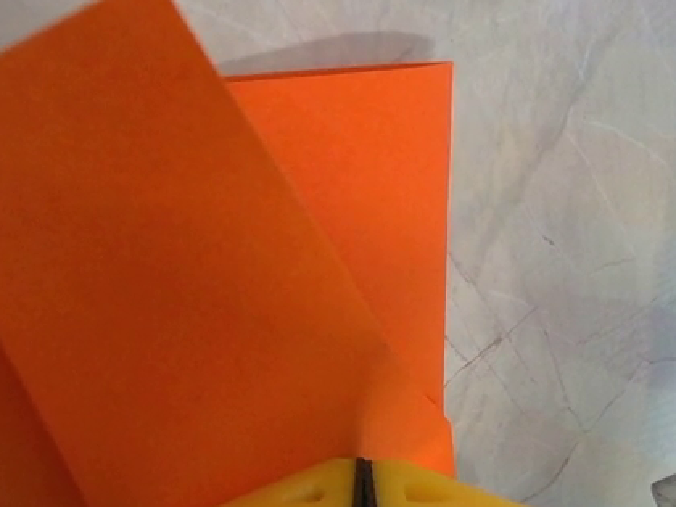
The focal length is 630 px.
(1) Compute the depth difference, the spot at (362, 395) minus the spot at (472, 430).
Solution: -3.0 cm
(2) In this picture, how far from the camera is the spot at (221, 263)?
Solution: 6.9 cm
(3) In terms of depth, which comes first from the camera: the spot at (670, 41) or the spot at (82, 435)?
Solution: the spot at (82, 435)
